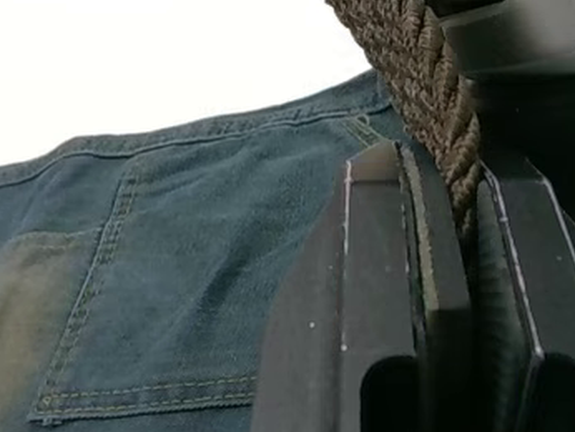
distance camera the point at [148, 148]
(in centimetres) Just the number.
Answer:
38.2
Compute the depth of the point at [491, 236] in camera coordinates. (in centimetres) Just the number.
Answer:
6.8
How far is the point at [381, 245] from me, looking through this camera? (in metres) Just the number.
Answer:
0.067
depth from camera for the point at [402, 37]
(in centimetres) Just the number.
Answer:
8.1
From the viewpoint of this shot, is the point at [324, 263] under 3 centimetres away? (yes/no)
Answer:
No.
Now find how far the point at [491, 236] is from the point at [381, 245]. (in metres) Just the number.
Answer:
0.012
